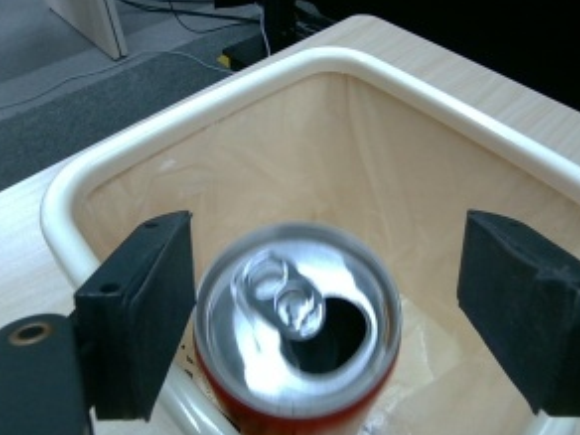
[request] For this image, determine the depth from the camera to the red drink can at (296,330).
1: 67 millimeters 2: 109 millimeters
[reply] 2
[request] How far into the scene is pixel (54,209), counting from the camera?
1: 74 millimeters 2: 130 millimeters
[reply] 2
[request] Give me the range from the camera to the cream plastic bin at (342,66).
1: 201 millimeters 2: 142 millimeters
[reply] 1
